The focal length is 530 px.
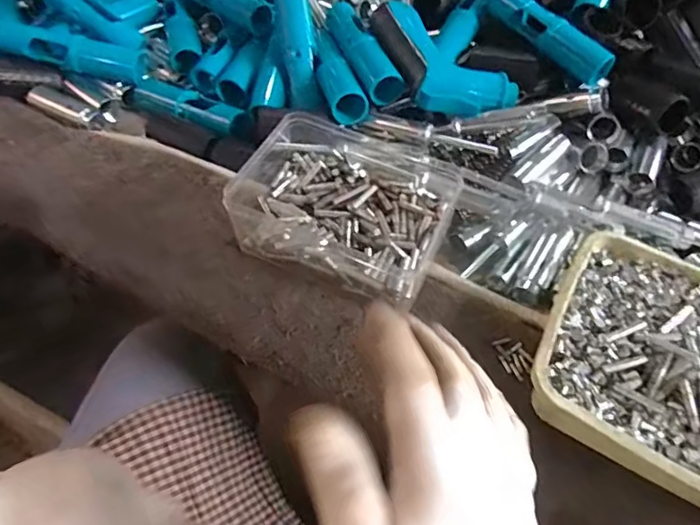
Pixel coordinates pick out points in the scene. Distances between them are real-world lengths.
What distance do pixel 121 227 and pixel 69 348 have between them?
0.755m

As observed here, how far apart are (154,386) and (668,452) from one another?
461mm

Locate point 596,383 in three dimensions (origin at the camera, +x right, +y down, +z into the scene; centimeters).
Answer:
(14.3, 7.0, 30.1)

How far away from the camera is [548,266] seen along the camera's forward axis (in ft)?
1.296

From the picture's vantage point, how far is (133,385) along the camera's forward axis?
1.779ft

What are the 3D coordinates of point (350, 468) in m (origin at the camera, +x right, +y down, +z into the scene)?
(0.000, 0.073, 0.188)

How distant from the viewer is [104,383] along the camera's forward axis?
1.731 ft

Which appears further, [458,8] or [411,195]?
[458,8]

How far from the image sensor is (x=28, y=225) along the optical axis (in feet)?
1.422

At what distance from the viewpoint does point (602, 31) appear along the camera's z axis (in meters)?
0.447

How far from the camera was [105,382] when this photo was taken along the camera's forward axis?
0.528 m

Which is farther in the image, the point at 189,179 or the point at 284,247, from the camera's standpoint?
the point at 189,179

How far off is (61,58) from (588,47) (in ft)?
1.540

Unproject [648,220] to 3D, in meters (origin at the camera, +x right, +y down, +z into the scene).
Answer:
(0.235, -0.033, 0.407)

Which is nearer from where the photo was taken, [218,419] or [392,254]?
[392,254]

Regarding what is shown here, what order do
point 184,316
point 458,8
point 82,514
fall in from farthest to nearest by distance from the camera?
point 458,8
point 184,316
point 82,514

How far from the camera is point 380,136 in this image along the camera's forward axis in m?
0.439

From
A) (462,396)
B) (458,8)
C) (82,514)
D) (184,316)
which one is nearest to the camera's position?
(462,396)

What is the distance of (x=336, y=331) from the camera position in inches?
14.32

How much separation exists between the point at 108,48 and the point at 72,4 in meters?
0.071

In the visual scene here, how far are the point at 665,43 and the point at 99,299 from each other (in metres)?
1.014

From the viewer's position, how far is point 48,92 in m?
0.502

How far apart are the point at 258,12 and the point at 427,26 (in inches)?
6.26
